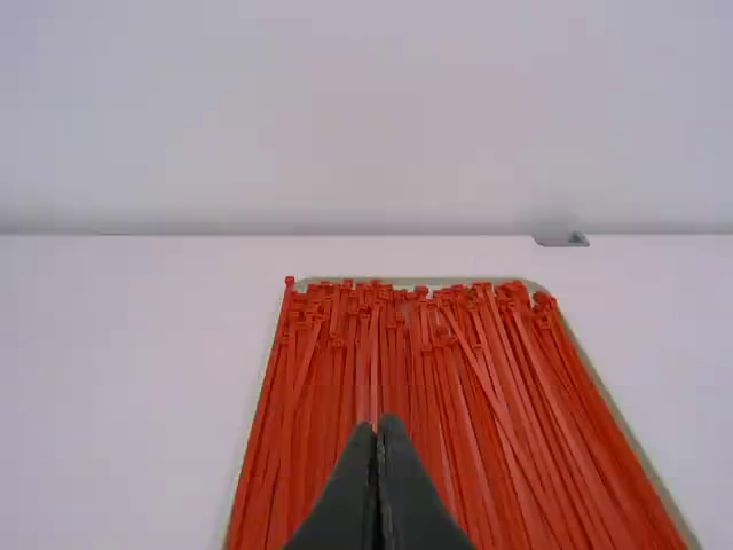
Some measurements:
How far does pixel (x=540, y=363) lie from the point of view of this shot? Answer in a sentence. Seen from the camera, pixel (x=540, y=363) lies at a depth of 14.2 in.
How far does pixel (x=465, y=111) lie from the point of view of this shot? Answer in a sentence. Seen from the camera, pixel (x=465, y=111) lies at a depth of 20.4 in.
How far does pixel (x=667, y=62) lie from the point of view of this shot? Answer in a sentence. Seen from the camera, pixel (x=667, y=62) lies at a depth of 19.6 in.
How far does pixel (x=197, y=343) lie from the point of view of this shot? Answer in a sentence. Seen from the camera, pixel (x=197, y=343) lies at a depth of 15.3 in.
How far does pixel (x=507, y=486) lie from the point of view of this shot? Answer in a sentence. Seen from the camera, pixel (x=507, y=486) lies at a depth of 10.8 in.
How far does pixel (x=655, y=199) lie from the point of view of this shot? Answer in a sentence. Seen from the camera, pixel (x=655, y=199) lies at a depth of 23.0 in.
